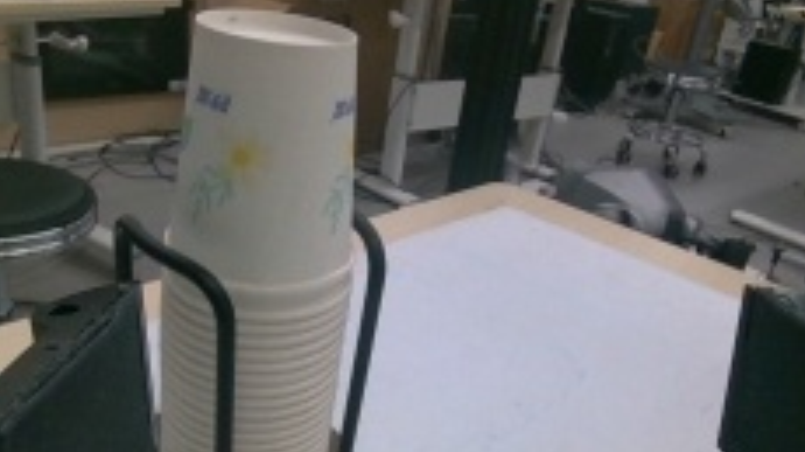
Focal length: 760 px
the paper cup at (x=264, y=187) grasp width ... 2.2 inches
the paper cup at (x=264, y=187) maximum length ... 3.8 inches
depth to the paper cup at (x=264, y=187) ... 9.5 inches
